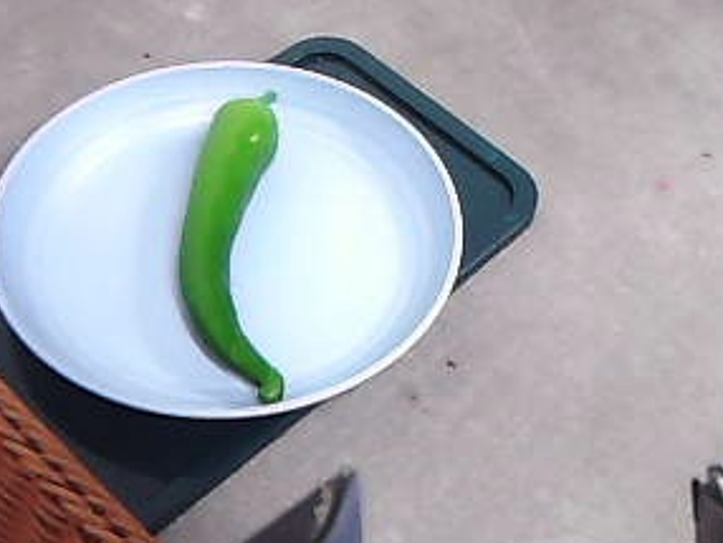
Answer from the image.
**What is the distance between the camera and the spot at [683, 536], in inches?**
Close to 18.2 in.

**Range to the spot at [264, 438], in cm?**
Roughly 48.1 cm from the viewpoint.

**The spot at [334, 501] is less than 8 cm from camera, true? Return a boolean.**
false

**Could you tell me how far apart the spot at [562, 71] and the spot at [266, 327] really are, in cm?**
About 23.4 cm apart.

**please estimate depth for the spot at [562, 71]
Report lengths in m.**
0.630 m.

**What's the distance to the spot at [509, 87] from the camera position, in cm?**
Around 62.1 cm.

